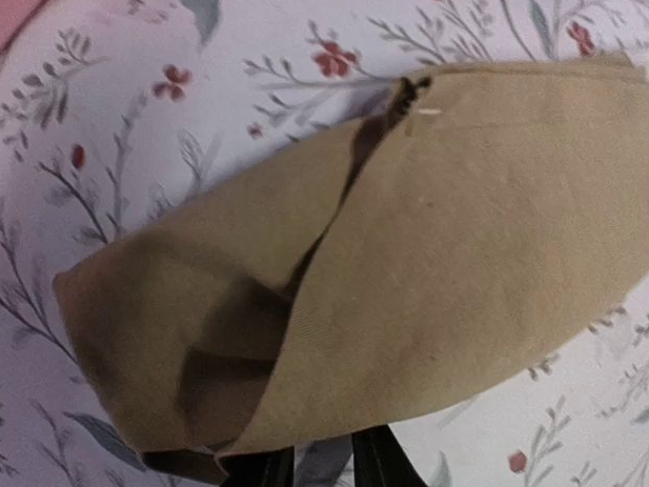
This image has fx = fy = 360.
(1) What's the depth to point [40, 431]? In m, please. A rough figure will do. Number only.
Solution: 0.09
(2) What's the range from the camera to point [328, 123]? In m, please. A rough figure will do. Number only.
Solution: 0.10
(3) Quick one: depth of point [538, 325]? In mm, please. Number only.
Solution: 87
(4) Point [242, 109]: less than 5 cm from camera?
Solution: No
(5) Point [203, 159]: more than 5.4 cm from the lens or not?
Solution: Yes
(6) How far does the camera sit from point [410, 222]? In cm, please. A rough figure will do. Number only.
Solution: 8
